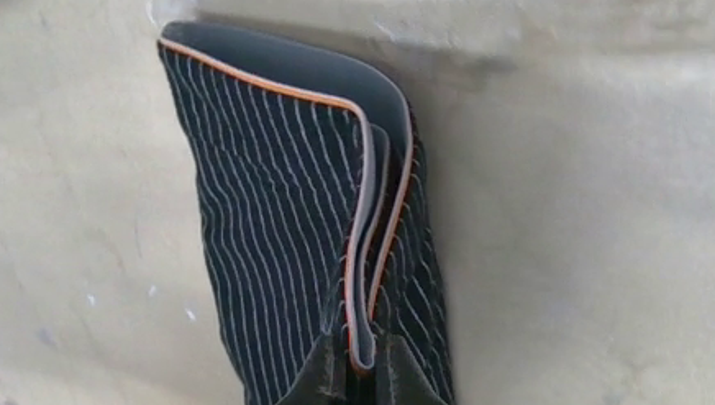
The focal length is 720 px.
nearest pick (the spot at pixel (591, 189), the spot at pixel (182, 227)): spot at pixel (591, 189)
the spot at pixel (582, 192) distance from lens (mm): 191
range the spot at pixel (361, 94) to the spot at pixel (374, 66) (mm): 11
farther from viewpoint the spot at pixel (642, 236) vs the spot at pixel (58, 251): spot at pixel (58, 251)
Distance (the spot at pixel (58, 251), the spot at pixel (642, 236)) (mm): 277
